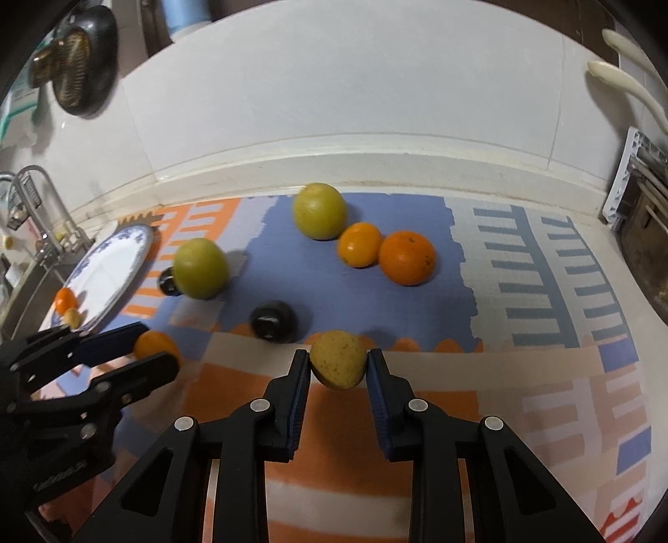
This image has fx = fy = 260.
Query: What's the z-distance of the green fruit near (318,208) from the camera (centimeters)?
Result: 20.0cm.
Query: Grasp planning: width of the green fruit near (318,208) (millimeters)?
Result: 45mm.
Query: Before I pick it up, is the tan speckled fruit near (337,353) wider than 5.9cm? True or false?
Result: False.
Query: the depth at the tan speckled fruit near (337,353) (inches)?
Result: 4.1in.
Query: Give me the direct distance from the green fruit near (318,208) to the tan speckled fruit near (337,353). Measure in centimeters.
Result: 13.3cm.
